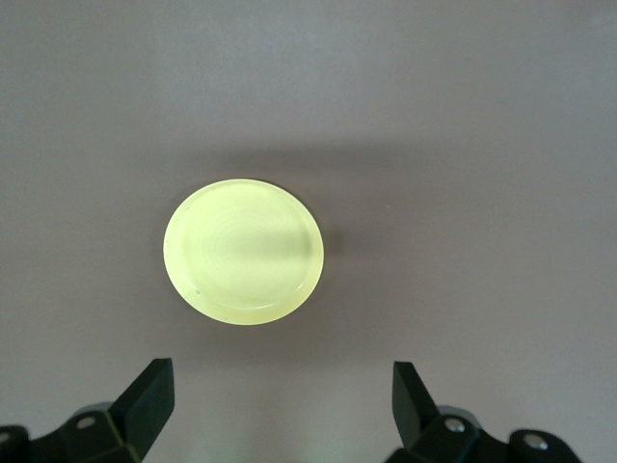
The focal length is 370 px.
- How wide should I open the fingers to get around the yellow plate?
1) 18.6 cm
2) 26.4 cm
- 1)
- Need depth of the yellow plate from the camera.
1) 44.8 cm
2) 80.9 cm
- 1)
